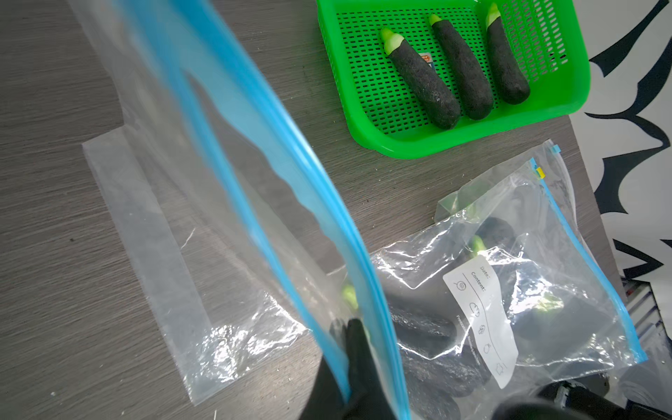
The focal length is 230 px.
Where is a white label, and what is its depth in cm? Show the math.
Position in the image: (480, 320)
Endpoints: (463, 263), (514, 368)
Span in the image = √((514 − 463)² + (368 − 263)²) = 117 px
Actual span ≈ 12.6 cm
Depth = focal length × actual span ÷ span in the image = 230 × 12.6 ÷ 117 = 24.8 cm
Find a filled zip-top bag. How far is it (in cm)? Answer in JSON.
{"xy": [567, 290], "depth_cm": 27.1}
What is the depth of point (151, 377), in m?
0.224
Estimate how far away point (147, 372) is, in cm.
22.4
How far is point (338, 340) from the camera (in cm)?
8.1
